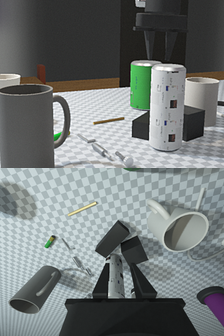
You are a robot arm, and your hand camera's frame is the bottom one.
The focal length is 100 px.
which one closer to camera, the plug at pixel [77, 263] or the mug at pixel [179, 229]? Reply in plain English. Measured from the camera, the closer of the plug at pixel [77, 263] and the mug at pixel [179, 229] is the mug.
How do the bolt at pixel [89, 275] and the can at pixel [115, 276] compare, which is closer to the camera? Reply in plain English. Checking the bolt at pixel [89, 275] against the can at pixel [115, 276], the one with less depth is the can.
Does the cube at pixel [133, 251] sit beyond the 10 cm mark from the camera? Yes
